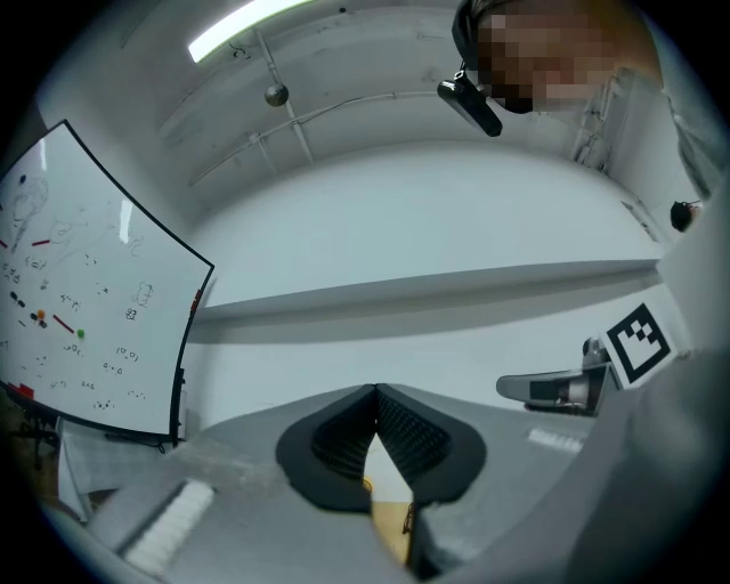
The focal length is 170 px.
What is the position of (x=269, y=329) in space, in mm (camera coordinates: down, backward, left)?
(164, -730, 457)

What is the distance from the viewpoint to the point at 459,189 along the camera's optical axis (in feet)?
2.379

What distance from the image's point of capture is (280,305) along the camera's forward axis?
68.0 centimetres

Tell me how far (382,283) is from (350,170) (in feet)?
3.267

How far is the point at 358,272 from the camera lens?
1.915 ft

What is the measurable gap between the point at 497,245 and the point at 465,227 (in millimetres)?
140

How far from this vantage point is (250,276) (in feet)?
2.326

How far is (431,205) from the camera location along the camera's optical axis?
2.269 feet

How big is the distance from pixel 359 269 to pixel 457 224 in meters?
0.431

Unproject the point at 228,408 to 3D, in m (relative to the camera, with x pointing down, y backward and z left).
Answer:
(0.528, -0.571, 0.638)

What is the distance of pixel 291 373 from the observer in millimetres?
612

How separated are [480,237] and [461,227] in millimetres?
86

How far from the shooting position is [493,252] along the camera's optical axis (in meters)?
0.514

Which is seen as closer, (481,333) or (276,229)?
(481,333)

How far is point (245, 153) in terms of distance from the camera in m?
1.211

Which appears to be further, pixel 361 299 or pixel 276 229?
pixel 276 229

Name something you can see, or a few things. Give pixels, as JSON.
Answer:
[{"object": "whiteboard", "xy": [80, 309]}]

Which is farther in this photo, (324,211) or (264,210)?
(264,210)
